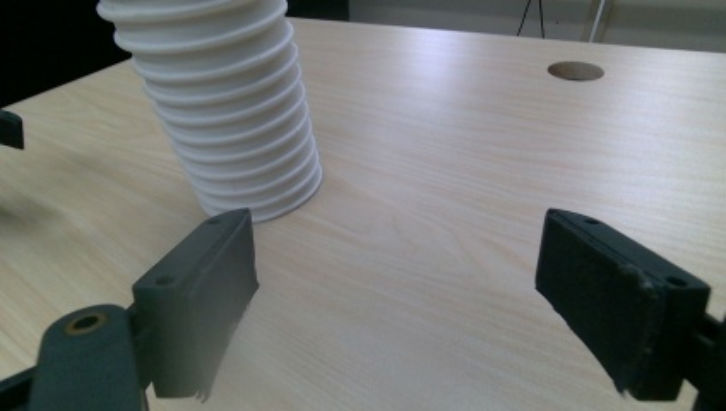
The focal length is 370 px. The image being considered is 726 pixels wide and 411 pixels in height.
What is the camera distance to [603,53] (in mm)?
389

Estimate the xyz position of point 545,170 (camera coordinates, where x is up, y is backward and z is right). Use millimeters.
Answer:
(23, -247, 122)

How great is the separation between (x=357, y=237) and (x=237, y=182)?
7.5 centimetres

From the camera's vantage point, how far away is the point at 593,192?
22.6 cm

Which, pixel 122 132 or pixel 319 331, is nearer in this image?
pixel 319 331

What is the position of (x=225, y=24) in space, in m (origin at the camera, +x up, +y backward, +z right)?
(0.081, -0.165, -0.061)

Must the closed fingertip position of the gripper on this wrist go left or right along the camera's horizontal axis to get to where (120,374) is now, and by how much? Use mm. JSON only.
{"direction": "left", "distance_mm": 42}

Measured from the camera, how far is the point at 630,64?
0.37 metres

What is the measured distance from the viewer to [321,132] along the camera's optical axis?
31.4 centimetres

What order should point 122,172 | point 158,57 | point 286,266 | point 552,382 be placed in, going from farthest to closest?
point 122,172 > point 286,266 > point 158,57 > point 552,382

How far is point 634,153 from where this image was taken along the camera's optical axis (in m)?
0.25

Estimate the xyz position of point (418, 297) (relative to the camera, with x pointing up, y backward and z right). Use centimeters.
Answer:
(-4.5, -18.1, 2.7)

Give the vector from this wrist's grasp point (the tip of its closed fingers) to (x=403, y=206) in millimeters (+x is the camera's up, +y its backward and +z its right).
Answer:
(6, -120, 17)

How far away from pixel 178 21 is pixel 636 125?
1.020 feet

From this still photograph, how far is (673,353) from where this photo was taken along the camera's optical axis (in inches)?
2.62

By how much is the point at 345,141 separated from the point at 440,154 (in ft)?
0.26

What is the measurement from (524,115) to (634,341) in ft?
0.88

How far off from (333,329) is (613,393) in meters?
0.11

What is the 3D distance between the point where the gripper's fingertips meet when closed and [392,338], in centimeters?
7.5

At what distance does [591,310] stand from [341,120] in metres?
0.27

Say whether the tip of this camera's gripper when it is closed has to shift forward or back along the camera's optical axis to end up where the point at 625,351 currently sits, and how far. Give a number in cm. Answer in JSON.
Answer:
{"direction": "back", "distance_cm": 4.1}

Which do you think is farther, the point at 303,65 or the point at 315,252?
the point at 303,65

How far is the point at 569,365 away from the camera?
14.9 cm

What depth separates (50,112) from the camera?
16.00 inches

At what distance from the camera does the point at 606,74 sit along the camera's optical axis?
1.155ft

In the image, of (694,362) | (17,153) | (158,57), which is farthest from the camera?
(17,153)

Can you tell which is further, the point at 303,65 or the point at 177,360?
the point at 303,65
